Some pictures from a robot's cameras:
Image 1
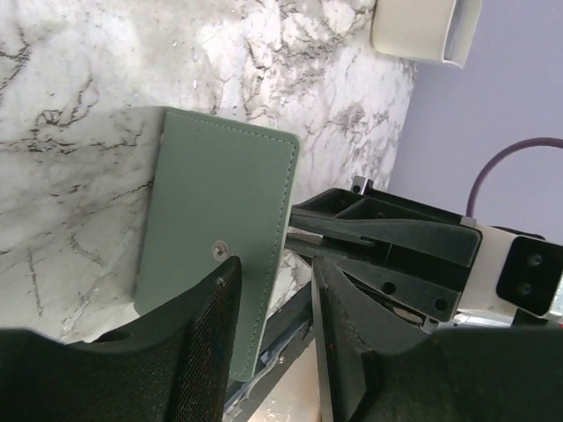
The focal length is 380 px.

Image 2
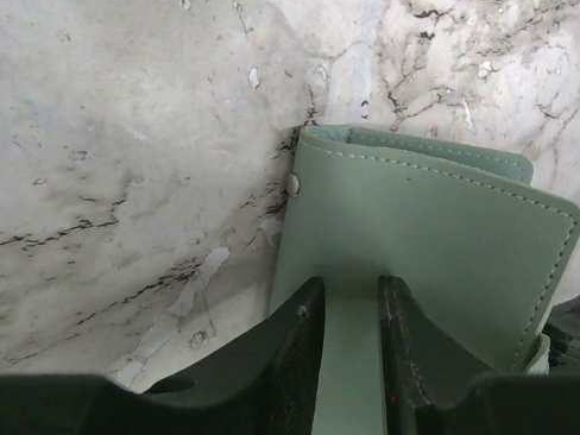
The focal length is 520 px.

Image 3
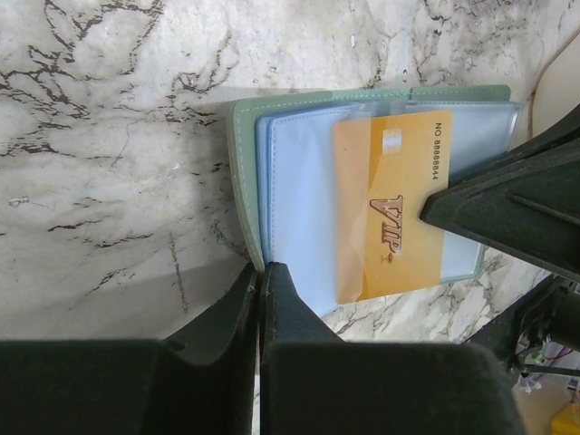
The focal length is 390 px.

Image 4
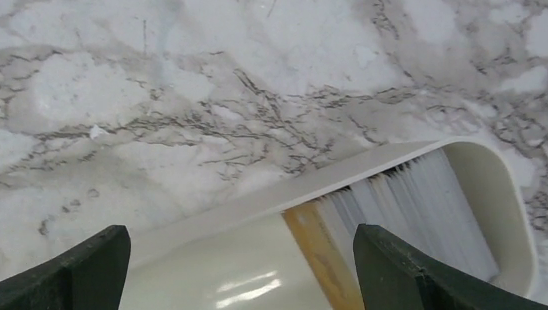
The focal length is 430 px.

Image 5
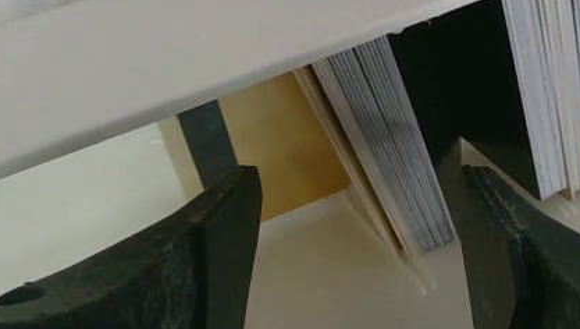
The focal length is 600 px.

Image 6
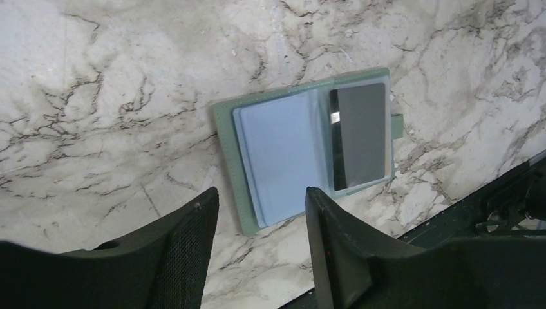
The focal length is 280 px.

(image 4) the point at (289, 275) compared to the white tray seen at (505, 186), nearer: The white tray seen at (505, 186)
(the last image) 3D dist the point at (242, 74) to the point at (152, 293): 15.8cm
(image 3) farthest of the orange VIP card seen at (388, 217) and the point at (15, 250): The orange VIP card seen at (388, 217)
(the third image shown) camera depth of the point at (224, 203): 14.1cm
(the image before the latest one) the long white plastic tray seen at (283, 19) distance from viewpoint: 12.2cm
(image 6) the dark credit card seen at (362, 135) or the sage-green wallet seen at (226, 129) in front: The sage-green wallet
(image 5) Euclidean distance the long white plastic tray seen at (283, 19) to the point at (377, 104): 4.7cm
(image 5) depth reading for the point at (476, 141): 18.1cm
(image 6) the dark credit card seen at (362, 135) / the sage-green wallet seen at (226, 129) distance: 11.5cm
